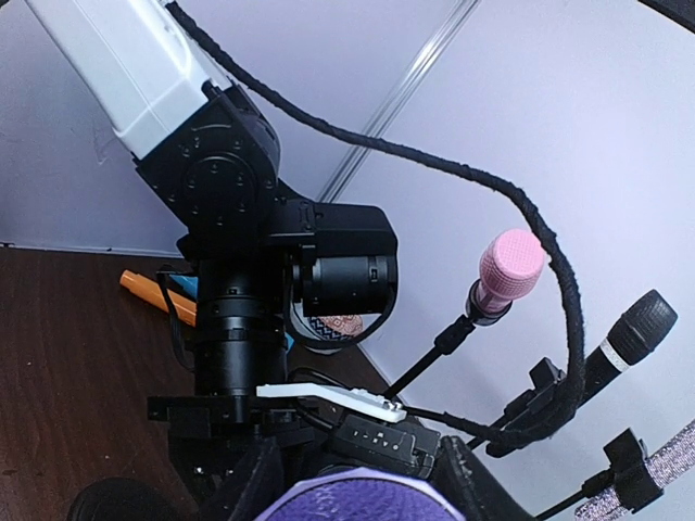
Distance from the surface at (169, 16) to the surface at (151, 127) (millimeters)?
62
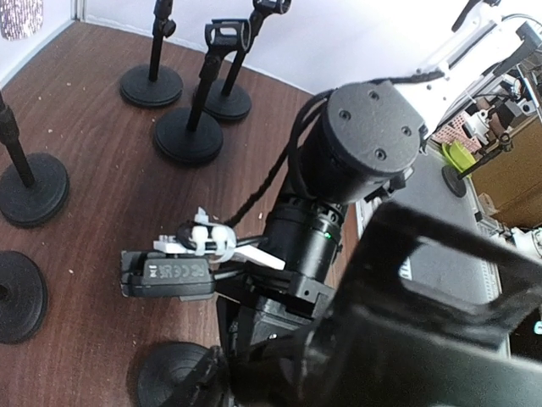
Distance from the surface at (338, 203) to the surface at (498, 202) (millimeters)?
2855
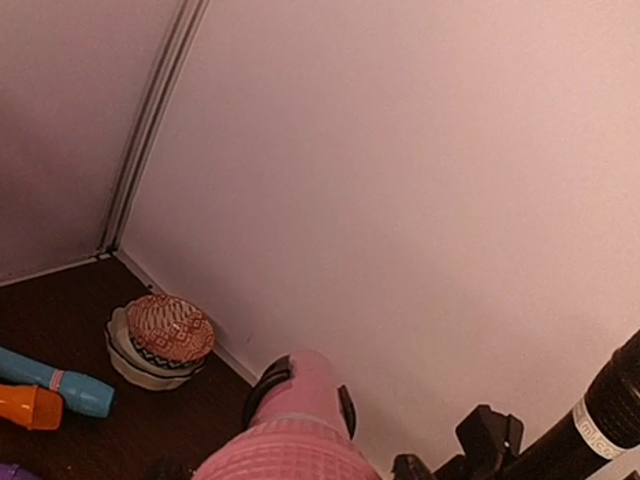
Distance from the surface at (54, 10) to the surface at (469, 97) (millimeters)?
487
